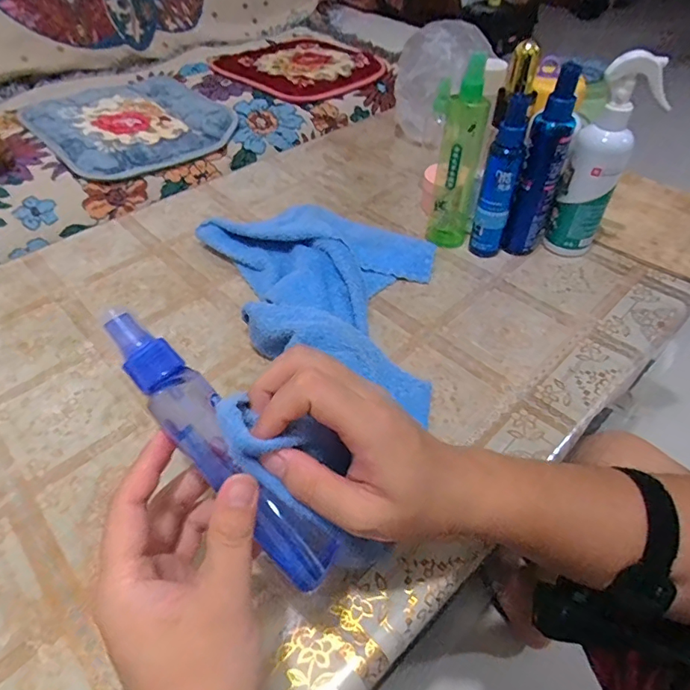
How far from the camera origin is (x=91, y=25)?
111.1cm

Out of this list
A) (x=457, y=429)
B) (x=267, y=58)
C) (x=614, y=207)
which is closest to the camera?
(x=457, y=429)

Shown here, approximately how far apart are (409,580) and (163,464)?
0.189m

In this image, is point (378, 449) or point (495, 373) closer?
point (378, 449)

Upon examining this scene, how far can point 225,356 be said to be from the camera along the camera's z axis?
0.459 m

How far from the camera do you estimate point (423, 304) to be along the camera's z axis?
0.510 m

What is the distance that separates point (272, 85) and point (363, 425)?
1104mm

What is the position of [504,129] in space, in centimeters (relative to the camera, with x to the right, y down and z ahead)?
(15.8, -21.3, 46.5)

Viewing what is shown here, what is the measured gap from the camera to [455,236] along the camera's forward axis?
580mm

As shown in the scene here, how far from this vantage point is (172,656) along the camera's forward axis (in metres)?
0.195

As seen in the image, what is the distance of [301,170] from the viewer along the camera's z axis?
708 mm

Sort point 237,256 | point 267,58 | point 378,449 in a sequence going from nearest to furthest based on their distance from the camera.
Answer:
point 378,449 < point 237,256 < point 267,58

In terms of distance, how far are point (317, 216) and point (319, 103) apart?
705 millimetres

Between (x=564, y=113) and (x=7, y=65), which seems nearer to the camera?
(x=564, y=113)

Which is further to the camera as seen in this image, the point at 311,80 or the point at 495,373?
the point at 311,80

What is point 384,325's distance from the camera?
489 mm

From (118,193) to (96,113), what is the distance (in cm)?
25.2

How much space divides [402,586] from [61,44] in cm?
134.6

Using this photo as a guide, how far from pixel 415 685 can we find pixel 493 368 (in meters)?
0.567

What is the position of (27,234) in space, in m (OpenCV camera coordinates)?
(-0.562, -0.196, 0.830)

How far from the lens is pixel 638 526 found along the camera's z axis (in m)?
0.279

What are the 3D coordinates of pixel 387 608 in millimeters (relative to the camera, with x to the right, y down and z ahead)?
(28, 175, 312)

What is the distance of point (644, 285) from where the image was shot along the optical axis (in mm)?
525
